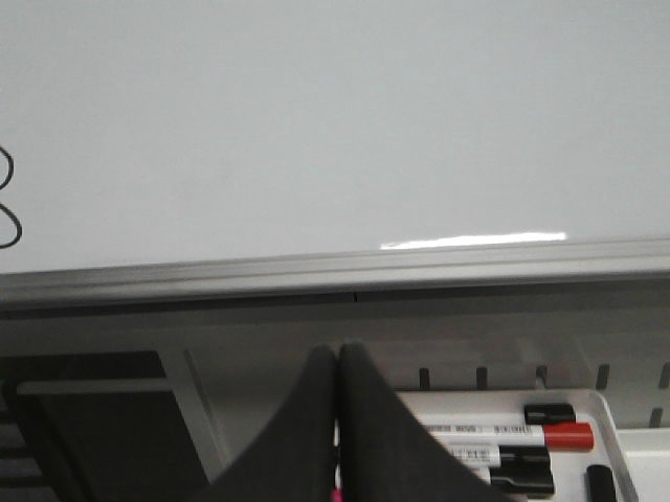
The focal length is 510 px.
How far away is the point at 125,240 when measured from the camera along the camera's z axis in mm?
307

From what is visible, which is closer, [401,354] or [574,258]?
[574,258]

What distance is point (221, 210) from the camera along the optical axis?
29.7 centimetres

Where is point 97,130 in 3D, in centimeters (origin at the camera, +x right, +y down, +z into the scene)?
(-14.6, -6.6, 31.2)

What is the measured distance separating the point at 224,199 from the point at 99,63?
0.115 meters

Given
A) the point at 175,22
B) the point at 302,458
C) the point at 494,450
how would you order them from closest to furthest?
the point at 302,458 → the point at 175,22 → the point at 494,450

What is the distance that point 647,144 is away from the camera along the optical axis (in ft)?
0.856

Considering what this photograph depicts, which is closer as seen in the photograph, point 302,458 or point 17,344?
point 302,458

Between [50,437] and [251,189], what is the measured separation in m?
0.321

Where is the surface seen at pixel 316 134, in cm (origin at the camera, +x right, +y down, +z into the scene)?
(-1.3, -6.0, 28.8)

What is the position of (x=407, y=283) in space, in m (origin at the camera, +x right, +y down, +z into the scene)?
(0.037, 0.024, 0.276)

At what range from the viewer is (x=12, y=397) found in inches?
16.38

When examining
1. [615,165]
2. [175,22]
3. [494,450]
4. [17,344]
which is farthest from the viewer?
[17,344]

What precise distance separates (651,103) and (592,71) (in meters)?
0.033

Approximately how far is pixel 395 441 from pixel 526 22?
256mm

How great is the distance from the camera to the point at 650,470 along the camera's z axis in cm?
36.6

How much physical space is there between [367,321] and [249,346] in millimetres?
89

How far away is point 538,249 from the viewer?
0.269 m

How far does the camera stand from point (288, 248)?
0.290 metres

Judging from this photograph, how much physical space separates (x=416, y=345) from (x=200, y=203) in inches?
6.79

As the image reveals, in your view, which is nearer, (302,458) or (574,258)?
(302,458)

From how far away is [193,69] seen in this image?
30.1cm

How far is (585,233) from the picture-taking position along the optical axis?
26.6 centimetres
